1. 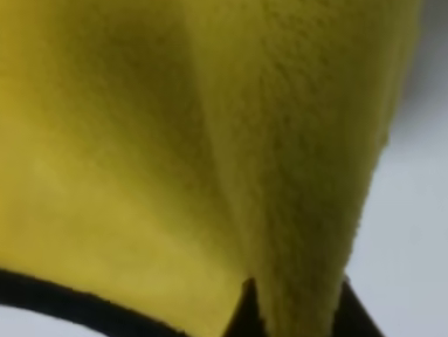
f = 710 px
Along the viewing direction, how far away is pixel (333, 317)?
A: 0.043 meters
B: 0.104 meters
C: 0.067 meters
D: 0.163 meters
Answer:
B
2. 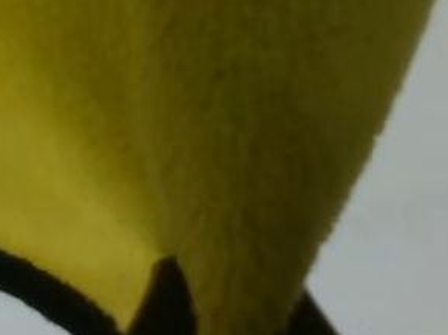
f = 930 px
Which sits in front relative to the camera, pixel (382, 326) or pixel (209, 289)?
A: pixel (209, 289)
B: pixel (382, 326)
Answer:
A
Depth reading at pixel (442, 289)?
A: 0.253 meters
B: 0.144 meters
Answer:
A
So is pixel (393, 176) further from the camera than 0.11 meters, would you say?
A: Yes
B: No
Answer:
A
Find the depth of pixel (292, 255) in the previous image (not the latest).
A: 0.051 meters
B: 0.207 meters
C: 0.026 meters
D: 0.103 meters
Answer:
D
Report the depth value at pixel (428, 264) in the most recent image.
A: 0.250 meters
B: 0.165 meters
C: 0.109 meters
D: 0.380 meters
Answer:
A
